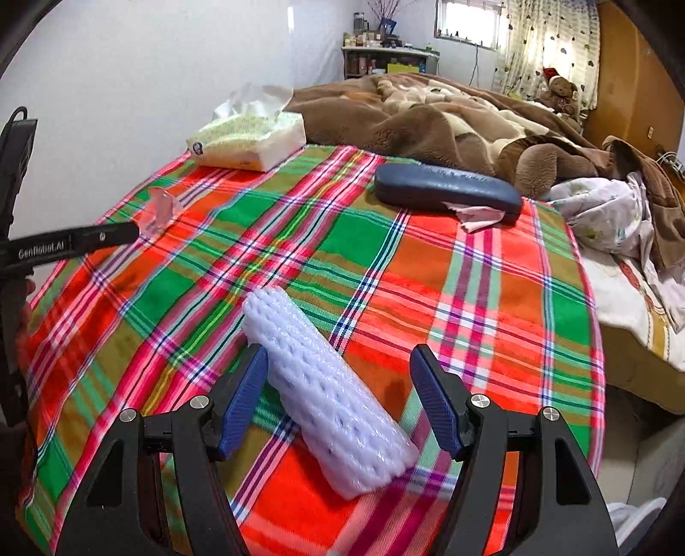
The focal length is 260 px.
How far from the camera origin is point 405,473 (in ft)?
0.316

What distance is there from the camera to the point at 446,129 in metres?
0.352

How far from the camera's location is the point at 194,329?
0.148 m

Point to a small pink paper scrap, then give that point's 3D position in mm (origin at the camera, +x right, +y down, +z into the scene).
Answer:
[478, 214], at (124, -61, 201)

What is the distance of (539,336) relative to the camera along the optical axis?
13.5 centimetres

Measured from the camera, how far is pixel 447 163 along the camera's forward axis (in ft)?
1.107

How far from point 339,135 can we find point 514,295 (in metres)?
0.341

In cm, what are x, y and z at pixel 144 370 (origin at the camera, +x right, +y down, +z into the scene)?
(-12.2, 5.5, 12.8)

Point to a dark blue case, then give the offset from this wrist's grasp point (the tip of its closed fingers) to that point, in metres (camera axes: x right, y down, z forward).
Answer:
(445, 188), offset (0.093, -0.118, 0.073)

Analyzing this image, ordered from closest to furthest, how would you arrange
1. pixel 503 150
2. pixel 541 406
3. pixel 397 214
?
pixel 541 406 → pixel 397 214 → pixel 503 150

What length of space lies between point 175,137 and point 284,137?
3.277 feet

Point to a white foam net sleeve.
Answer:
[330, 396]

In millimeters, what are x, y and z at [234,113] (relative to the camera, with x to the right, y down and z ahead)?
(-130, -218, 268)

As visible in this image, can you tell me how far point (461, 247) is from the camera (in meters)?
0.187

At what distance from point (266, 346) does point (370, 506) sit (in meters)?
0.091

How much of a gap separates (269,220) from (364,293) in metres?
0.106

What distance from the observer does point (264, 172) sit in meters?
0.274

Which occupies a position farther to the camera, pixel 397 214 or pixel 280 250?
pixel 397 214

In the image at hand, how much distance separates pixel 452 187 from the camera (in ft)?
0.661

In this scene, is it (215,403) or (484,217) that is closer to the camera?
(215,403)
